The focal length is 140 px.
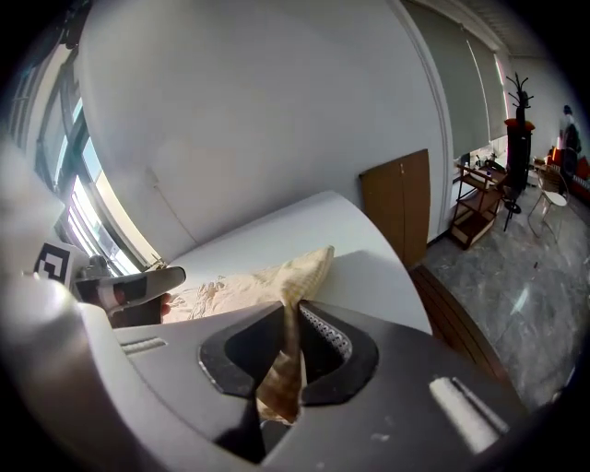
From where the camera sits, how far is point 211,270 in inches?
17.27

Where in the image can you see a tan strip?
(284,369)

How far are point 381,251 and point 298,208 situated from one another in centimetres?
37.1

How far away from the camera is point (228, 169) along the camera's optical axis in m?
0.61

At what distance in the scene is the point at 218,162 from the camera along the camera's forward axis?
58.5 centimetres

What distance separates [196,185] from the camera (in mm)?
625

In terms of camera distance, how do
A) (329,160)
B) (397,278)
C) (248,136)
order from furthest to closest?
(329,160), (248,136), (397,278)

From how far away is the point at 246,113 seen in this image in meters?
0.49

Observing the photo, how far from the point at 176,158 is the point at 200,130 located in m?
0.20

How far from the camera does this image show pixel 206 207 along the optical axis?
2.255ft

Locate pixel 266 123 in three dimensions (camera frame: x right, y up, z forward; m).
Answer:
(-0.123, 0.494, 0.527)

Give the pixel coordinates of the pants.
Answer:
[248,276]

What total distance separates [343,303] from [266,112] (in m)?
0.74

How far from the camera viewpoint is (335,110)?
517 mm

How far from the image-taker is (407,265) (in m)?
1.06

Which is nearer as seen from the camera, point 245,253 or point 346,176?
point 245,253

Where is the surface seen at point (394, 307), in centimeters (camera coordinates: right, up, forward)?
(12.8, -9.5, 14.4)

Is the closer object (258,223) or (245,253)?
(245,253)

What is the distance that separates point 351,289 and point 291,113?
0.71 m
